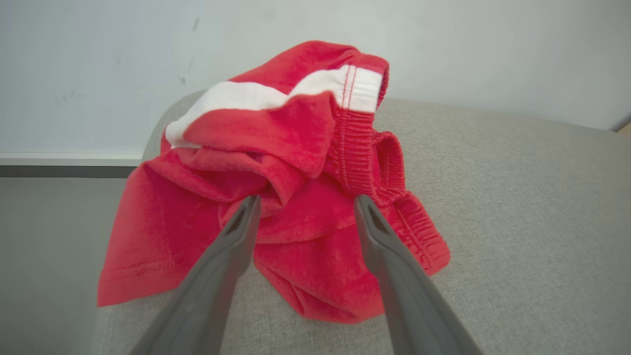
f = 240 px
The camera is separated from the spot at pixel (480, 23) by 365 mm.
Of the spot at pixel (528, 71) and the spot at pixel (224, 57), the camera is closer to the spot at pixel (224, 57).
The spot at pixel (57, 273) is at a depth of 385 mm.
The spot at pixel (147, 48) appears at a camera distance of 344 mm.
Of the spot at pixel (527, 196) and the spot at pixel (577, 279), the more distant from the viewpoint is the spot at pixel (527, 196).
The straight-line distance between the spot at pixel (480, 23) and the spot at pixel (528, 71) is 169 mm.
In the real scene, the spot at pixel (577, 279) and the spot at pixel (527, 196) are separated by 71 mm, point to point.
